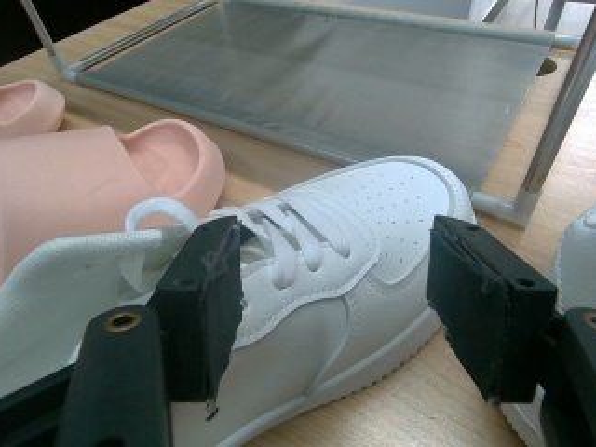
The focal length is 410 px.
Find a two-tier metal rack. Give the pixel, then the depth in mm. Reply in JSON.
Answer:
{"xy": [326, 77], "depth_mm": 387}

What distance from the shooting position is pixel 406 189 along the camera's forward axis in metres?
0.191

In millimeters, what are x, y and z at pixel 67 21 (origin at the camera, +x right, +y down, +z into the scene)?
(-600, -527, 1049)

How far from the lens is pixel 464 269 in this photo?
0.083m

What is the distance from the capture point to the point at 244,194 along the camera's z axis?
288 millimetres

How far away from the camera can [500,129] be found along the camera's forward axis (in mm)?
305

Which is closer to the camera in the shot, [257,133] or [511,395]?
[511,395]

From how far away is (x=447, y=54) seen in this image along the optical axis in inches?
15.44

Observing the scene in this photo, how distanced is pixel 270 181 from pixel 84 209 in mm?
126

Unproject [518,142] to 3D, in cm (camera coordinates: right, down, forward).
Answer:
(16.3, -6.0, 29.6)

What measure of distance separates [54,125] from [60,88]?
0.352 ft

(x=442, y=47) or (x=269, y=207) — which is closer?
(x=269, y=207)

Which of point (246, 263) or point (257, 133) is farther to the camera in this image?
point (257, 133)

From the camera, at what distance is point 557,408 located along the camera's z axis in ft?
0.215

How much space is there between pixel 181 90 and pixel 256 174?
0.525 feet

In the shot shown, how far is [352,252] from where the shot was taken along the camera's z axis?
0.153 meters

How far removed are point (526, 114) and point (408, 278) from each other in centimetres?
23.3

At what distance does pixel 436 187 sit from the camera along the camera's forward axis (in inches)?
7.57
